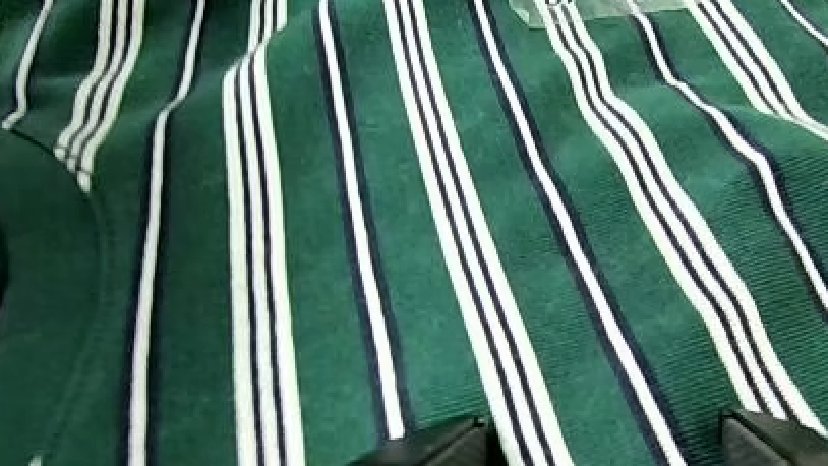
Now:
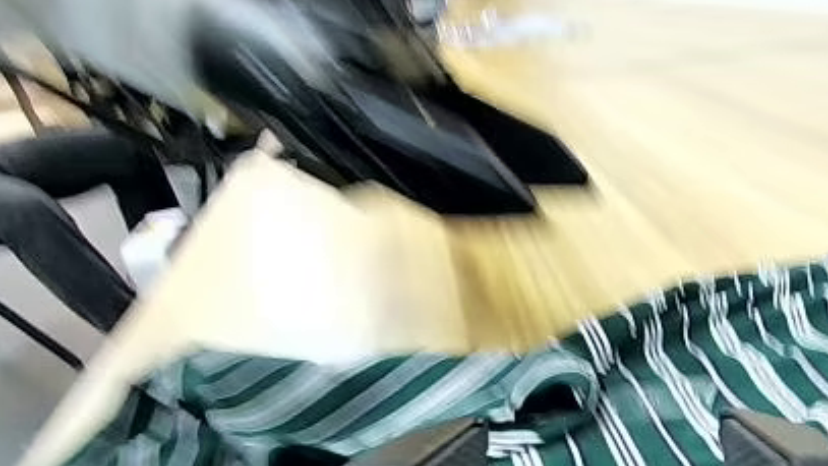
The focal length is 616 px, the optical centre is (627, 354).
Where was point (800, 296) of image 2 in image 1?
out of view
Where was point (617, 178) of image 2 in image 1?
out of view
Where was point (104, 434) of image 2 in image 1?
out of view
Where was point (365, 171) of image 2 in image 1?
out of view
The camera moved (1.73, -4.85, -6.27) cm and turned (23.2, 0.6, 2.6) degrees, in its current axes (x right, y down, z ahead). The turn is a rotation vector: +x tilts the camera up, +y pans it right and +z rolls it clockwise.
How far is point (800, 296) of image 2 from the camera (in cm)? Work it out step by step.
Match in image 1: out of view, so can't triangulate
Depth by eye ≈ 28.8 cm
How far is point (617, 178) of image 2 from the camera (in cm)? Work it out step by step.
Match in image 1: out of view, so can't triangulate
Depth by eye ≈ 46.6 cm
